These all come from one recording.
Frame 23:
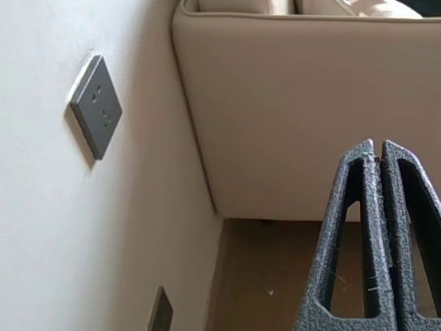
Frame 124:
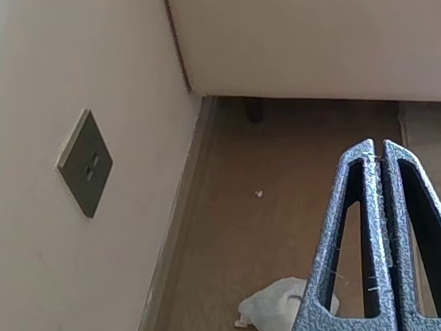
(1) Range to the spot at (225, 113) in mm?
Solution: 1142
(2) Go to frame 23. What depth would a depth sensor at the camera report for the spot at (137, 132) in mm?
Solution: 749
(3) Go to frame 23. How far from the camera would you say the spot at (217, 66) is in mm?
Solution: 904
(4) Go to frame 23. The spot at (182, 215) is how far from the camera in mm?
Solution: 965
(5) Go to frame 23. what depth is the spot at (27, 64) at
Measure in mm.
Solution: 492
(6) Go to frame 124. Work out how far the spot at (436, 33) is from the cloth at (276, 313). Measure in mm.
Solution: 504
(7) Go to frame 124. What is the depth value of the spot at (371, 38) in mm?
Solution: 822
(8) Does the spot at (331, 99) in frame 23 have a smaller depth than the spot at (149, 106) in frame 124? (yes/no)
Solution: No
